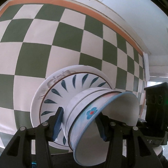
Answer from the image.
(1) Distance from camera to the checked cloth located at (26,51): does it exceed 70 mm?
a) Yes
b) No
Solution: a
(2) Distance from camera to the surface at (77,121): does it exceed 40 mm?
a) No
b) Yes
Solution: b
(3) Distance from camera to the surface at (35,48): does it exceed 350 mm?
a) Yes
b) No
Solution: b
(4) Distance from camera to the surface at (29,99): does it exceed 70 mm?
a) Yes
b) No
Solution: a
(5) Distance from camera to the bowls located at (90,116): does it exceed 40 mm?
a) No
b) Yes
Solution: b
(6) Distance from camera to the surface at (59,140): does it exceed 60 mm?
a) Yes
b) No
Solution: a
